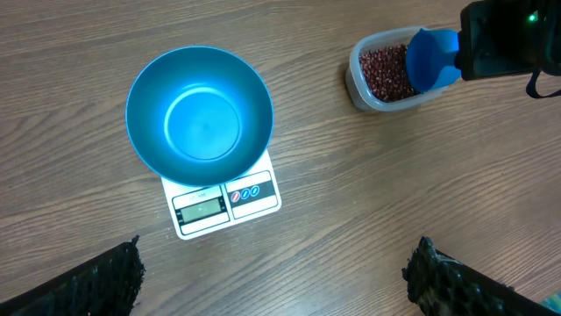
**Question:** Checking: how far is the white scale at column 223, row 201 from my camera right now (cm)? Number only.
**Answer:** 40.2

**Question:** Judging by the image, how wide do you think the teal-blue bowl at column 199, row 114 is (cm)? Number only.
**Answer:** 16.7

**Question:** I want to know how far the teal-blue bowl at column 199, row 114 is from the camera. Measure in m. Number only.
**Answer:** 0.395

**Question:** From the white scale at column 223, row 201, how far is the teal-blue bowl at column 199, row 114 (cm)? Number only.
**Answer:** 12.6

